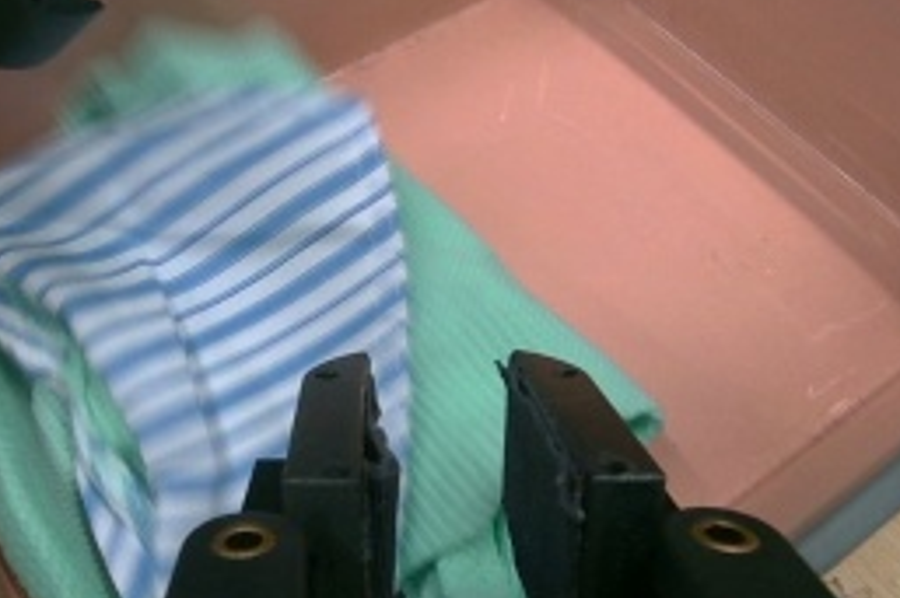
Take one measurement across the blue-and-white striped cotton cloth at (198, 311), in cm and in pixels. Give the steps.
Actual span ~ 9.0 cm
Edge pixels: (59, 394), (394, 197)
Span in the image = sqrt((394 - 59)**2 + (394 - 197)**2) = 389 px
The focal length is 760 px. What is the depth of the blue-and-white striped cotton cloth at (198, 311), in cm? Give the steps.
Distance from the camera = focal length * actual span / span in the image = 760 * 9.0 / 389 = 17.6 cm
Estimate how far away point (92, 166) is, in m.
0.18
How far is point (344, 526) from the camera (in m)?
0.07
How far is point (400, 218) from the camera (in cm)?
19.3
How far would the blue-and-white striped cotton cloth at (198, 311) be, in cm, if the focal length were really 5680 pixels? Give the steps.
Distance from the camera = focal length * actual span / span in the image = 5680 * 9.0 / 389 = 131.4 cm
